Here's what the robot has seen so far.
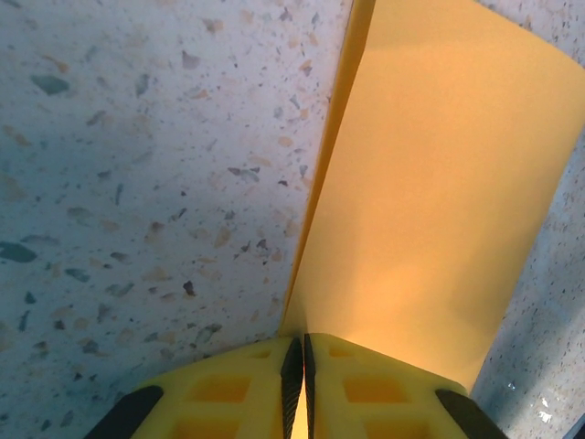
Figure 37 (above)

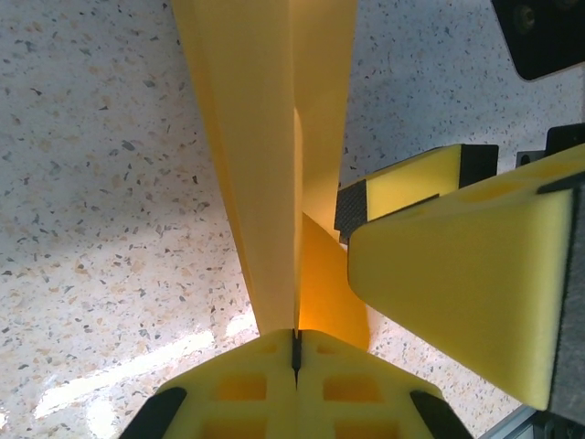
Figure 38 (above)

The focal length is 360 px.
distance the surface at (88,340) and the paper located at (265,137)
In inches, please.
4.4 inches
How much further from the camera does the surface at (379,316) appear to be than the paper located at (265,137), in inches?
4.2 inches
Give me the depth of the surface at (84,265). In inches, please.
5.5 inches
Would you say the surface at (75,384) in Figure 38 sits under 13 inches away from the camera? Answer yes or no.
yes
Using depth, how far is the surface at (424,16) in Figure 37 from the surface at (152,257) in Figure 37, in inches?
3.2 inches
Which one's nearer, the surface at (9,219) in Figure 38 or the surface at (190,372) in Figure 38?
the surface at (190,372) in Figure 38
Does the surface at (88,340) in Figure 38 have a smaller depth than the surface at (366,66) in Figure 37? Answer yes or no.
no
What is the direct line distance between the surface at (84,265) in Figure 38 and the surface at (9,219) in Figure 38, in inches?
1.2 inches
